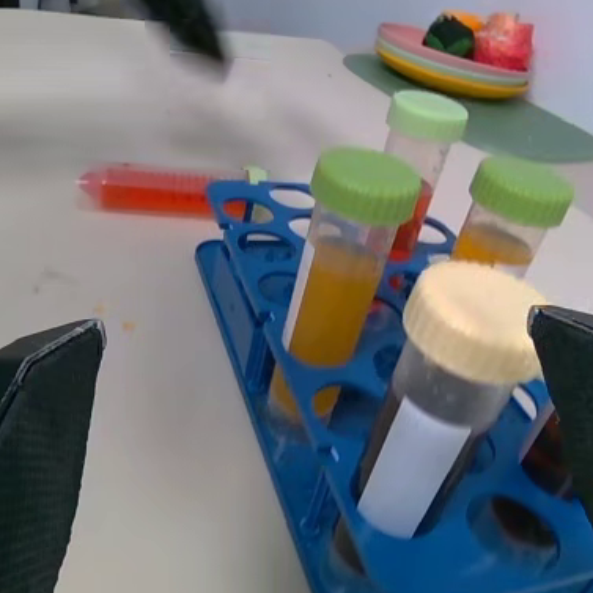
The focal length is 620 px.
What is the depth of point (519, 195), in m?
0.211
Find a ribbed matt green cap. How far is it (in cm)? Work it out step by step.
Pixel: (370, 186)
Edge pixels: (315, 169), (415, 202)
Apparent size = √((415 − 315)² + (202 − 169)²) = 105 px
Physical size ≈ 3.2 cm
Depth = focal length × physical size ÷ apparent size = 620 × 3.2 ÷ 105 = 18.9 cm
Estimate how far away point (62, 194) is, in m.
0.383
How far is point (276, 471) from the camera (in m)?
0.230
